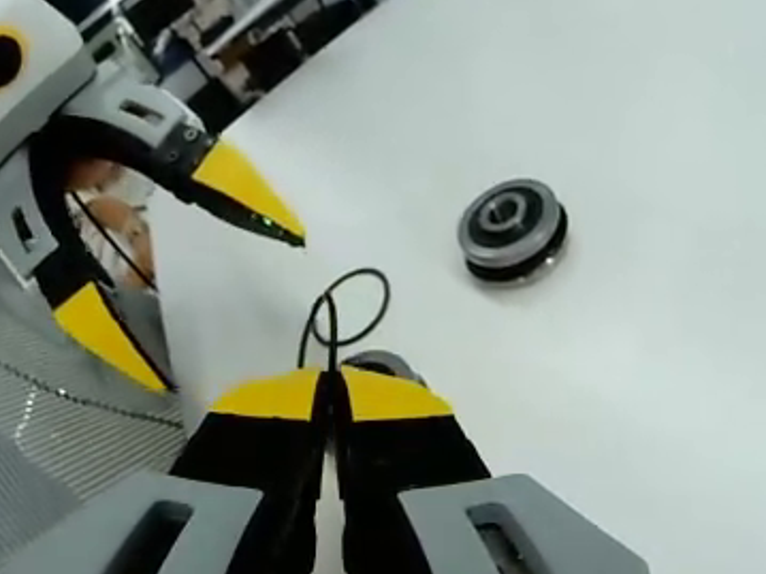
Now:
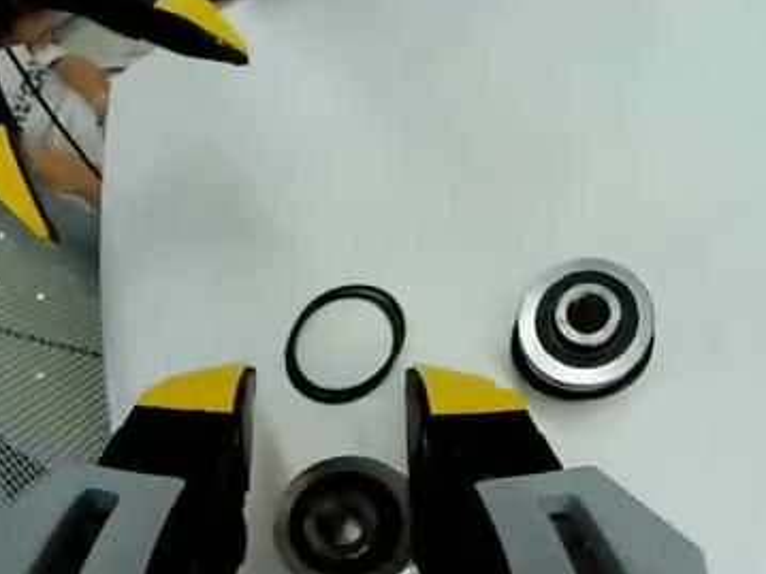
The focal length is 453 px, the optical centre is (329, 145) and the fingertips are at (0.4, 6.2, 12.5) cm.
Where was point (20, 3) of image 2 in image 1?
[72, 152]
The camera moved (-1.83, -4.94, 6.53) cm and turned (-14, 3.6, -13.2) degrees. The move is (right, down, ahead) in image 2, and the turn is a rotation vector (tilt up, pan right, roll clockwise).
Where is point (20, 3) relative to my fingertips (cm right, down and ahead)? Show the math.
Same point in image 1: (72, 152)
Lens distortion: too large to triangulate
Depth by eye ≈ 18.0 cm
Right of the camera ≈ -15.5 cm
Down from the camera ≈ -7.2 cm
Offset = (right, down, depth) − fingertips = (-15.5, -7.2, 18.0) − (0.4, 6.2, 12.5) = (-15.9, -13.4, 5.5) cm
Is that point where the fingertips would close? no
